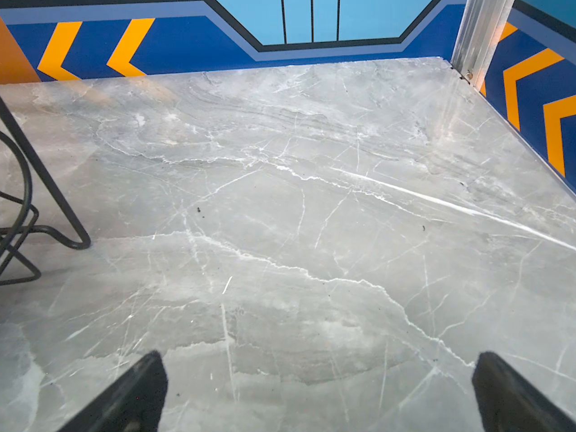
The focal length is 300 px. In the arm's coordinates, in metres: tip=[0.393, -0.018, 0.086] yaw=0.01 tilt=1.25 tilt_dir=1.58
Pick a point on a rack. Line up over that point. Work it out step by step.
Rack: at (82, 241)
Where the gripper would land: (320, 422)
Gap right in the picture ~ -0.170 m
Gap up in the picture ~ 0.100 m
Picture right, in the arm's axes = (cos(yaw), sin(yaw)) = (cos(0.01), sin(0.01)) = (1.000, 0.010)
Picture up, in the arm's axes = (-sin(yaw), cos(yaw)) = (-0.010, 1.000)
Move = gap right * picture right + gap up * picture up = -0.170 * (1.000, 0.010) + 0.100 * (-0.010, 1.000) = (-0.171, 0.098) m
New position = tip + move = (0.393, -0.018) + (-0.171, 0.098) = (0.222, 0.080) m
Distance to move = sqrt((-0.171)**2 + 0.098**2) = 0.197 m
Lined up before the move (within 0.02 m)? 0.197 >= 0.02, so no
